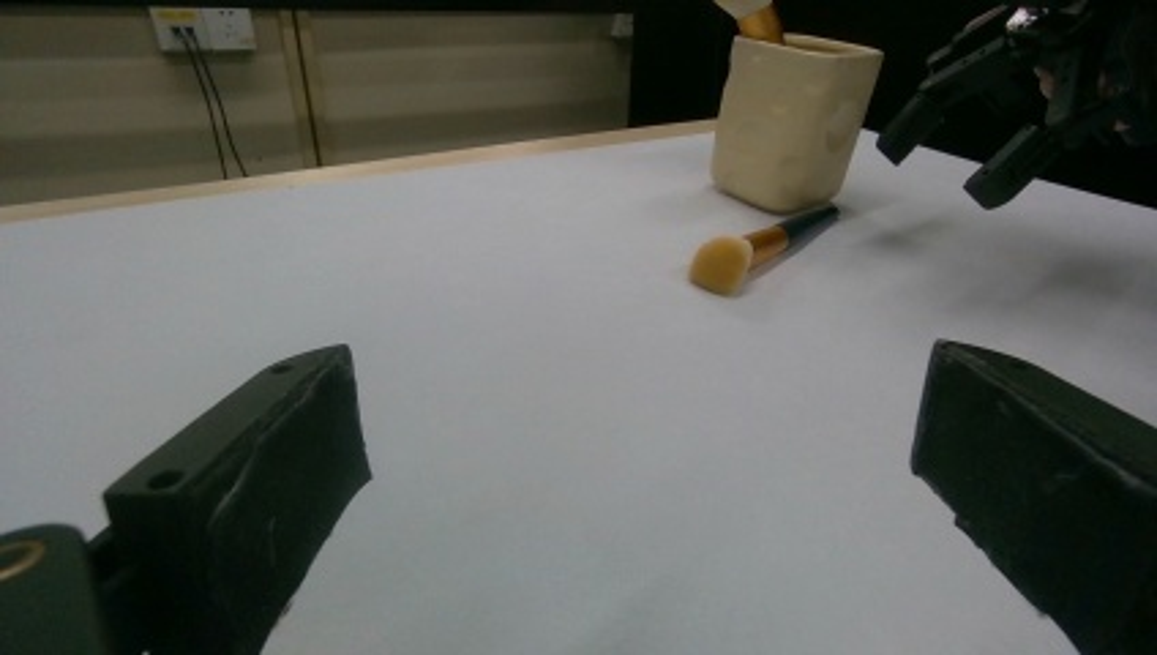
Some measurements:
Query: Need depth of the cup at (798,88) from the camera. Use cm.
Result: 37.9 cm
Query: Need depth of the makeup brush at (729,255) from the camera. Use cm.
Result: 31.7 cm
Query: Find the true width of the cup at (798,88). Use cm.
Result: 9.4 cm
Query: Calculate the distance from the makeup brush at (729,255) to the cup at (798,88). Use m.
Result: 0.144 m
